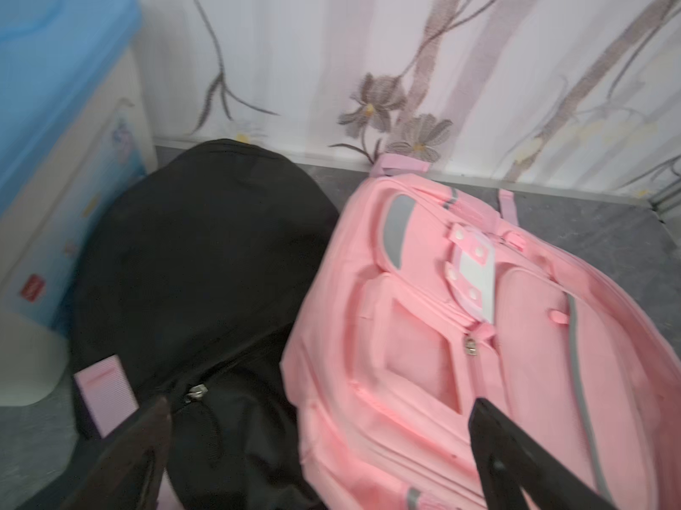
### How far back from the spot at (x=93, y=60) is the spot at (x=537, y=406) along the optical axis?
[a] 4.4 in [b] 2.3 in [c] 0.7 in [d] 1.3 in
[b]

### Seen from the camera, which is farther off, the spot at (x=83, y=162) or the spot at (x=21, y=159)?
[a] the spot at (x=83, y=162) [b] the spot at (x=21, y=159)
[a]

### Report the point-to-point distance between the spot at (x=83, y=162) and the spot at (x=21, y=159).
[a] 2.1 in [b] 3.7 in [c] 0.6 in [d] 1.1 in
[b]

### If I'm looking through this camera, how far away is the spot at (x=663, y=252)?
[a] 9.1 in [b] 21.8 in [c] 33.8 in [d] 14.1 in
[b]

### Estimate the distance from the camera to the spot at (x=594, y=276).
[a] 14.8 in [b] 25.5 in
[a]

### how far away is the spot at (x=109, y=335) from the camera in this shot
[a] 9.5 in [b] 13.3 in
[a]

